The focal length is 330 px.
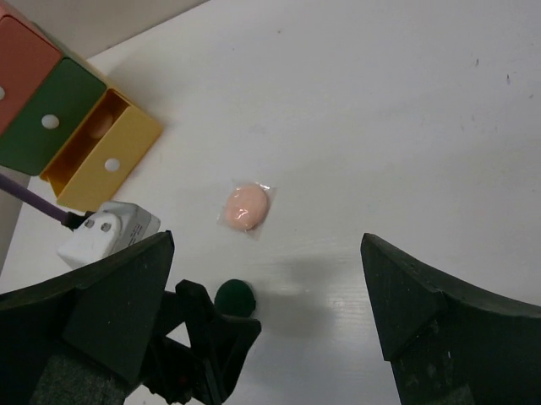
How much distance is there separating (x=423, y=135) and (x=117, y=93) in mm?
463

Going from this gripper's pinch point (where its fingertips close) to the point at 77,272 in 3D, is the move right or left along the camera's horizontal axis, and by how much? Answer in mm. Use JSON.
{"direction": "left", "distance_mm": 54}

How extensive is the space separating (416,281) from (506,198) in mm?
263

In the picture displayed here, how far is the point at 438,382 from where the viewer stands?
0.076m

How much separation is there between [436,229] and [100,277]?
29.3 centimetres

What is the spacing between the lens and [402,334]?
9.8cm

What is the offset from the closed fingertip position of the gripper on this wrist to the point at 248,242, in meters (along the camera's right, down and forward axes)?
(-0.029, 0.031, 0.246)

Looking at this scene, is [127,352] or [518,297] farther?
[518,297]

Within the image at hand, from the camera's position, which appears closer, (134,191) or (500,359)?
(500,359)

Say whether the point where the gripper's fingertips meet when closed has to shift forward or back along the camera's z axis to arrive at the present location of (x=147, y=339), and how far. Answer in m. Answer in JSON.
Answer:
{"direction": "back", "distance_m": 0.024}

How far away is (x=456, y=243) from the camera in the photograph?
0.298 metres

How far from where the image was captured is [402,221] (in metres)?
0.325

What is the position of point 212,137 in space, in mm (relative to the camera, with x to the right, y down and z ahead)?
(-96, -92, 485)

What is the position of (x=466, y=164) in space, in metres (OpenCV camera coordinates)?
(0.181, -0.035, 0.318)

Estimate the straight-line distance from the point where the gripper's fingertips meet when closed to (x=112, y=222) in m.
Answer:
0.109

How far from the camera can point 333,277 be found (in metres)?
0.336

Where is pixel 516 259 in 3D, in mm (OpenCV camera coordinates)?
(199, 50, 274)

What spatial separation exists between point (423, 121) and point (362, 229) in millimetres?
133

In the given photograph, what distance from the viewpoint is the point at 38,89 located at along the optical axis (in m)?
0.457

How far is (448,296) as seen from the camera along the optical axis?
77 mm

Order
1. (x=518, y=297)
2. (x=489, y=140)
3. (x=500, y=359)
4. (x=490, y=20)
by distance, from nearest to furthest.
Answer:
(x=500, y=359)
(x=518, y=297)
(x=489, y=140)
(x=490, y=20)

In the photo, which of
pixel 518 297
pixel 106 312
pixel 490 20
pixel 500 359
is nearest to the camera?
pixel 500 359

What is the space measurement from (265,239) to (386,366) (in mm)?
179

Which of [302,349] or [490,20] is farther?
[490,20]

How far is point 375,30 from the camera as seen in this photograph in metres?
0.421

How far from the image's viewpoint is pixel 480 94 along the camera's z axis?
335mm

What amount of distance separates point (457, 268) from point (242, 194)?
0.814 ft
